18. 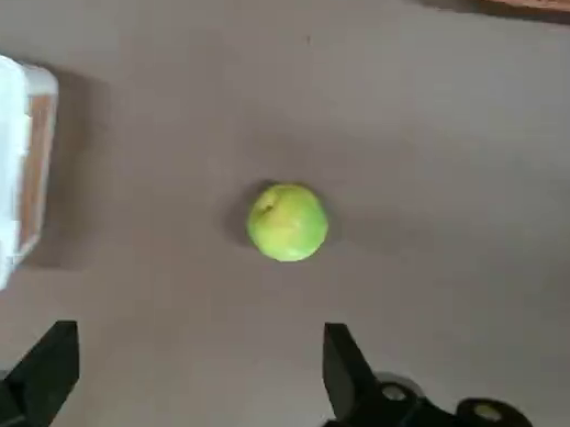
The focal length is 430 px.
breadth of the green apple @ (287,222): 8.3 cm
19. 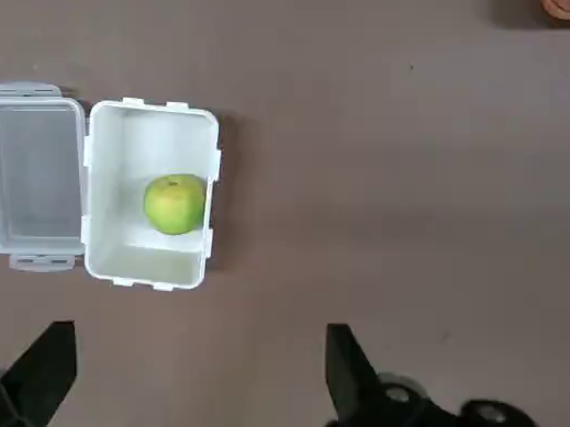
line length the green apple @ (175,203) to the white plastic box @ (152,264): 12.1 cm
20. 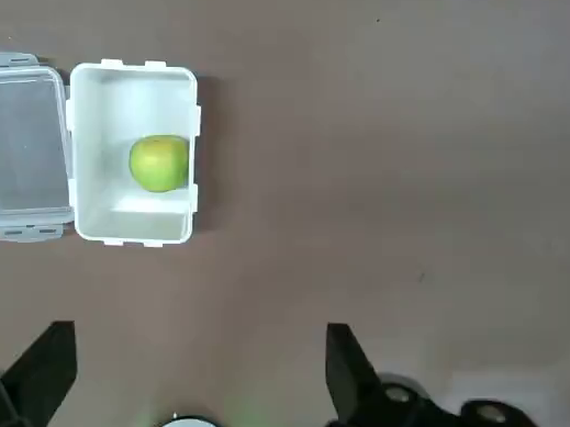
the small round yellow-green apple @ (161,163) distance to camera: 51.9 cm
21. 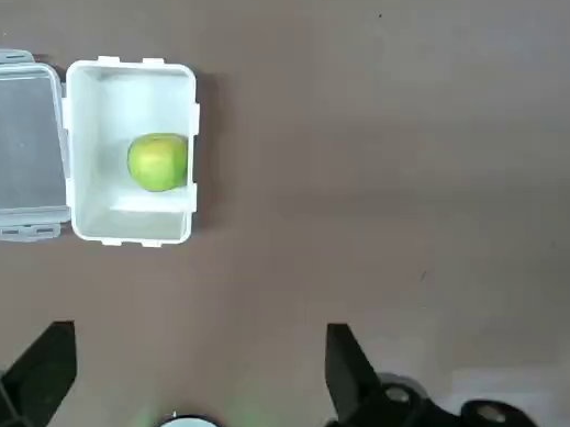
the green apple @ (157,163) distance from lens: 51.1 cm
